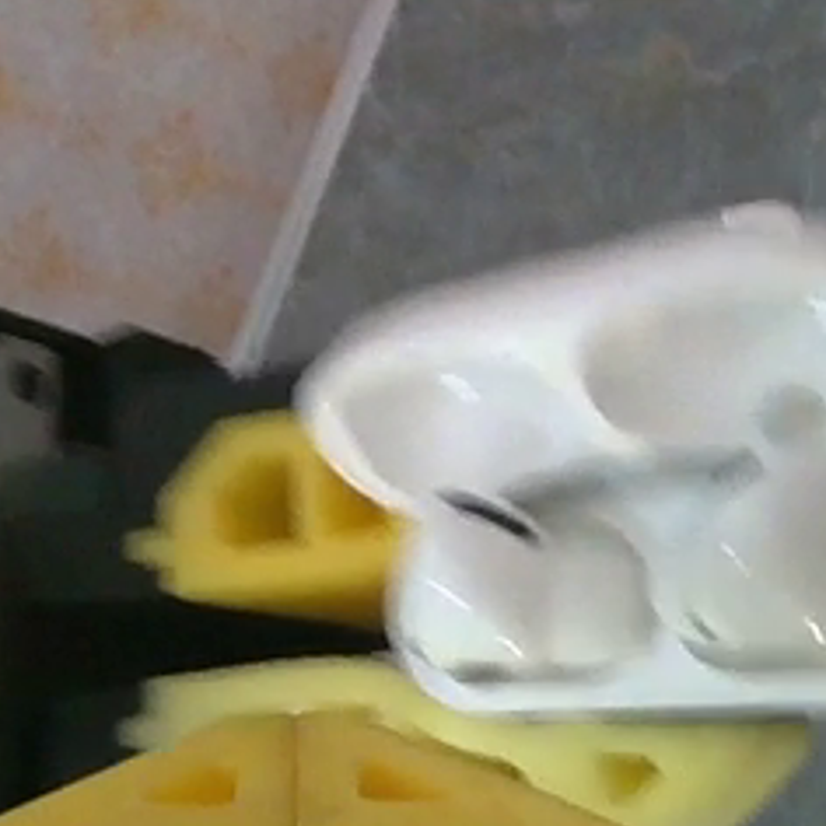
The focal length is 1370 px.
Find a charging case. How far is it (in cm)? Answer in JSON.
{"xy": [673, 484], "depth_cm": 12.2}
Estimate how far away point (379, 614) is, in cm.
15.5
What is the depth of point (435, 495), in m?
0.132
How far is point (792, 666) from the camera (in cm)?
11.2
